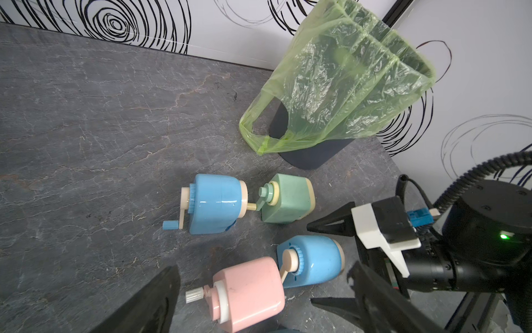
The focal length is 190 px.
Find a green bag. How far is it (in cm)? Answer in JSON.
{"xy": [350, 75], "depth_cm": 23.7}
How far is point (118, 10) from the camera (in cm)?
37.9
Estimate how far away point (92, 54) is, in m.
0.35
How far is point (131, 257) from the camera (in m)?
0.23
